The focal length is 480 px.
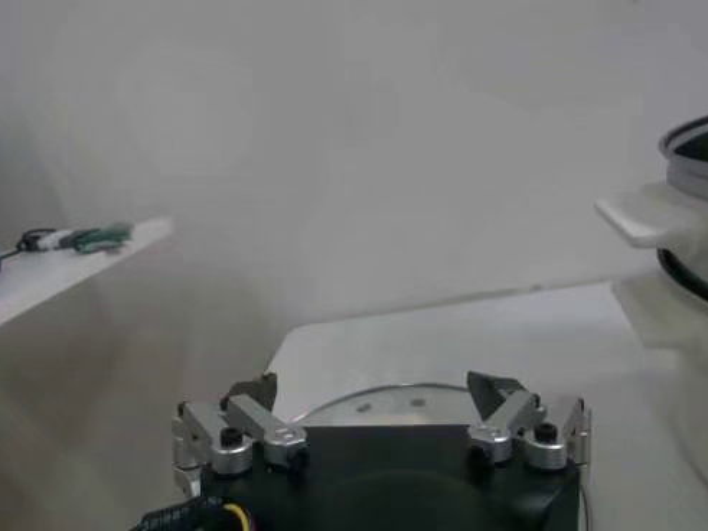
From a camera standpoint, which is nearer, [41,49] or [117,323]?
[41,49]

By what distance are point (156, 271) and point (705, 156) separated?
0.695m

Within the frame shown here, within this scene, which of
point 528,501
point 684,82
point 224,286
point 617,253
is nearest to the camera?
point 528,501

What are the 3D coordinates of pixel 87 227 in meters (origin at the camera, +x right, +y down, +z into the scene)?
(-0.419, -0.060, 0.736)

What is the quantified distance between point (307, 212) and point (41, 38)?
1.457 feet

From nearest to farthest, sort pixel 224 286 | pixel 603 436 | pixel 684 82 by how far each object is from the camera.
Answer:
pixel 603 436
pixel 684 82
pixel 224 286

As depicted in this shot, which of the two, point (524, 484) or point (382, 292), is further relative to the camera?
point (382, 292)

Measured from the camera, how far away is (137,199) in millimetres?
708

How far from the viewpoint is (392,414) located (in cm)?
44.4

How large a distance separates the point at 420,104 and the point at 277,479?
0.539 meters

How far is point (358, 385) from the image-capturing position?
1.727 ft

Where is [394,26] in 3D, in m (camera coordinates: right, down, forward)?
(0.048, -0.285, 0.573)

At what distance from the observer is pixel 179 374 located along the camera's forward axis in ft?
2.621

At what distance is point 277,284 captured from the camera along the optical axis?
71.6 cm

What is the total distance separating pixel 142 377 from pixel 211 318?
0.189 meters

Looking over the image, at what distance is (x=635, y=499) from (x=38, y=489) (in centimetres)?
109.5

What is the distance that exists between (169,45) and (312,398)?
49.4 cm

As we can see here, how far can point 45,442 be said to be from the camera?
2.964ft

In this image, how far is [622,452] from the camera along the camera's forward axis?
0.351m

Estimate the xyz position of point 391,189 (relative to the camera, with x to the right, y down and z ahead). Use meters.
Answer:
(0.050, -0.101, 0.642)

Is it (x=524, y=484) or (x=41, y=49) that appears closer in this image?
(x=524, y=484)

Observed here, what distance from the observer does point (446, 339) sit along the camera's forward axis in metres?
0.579

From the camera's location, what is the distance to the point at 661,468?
329mm
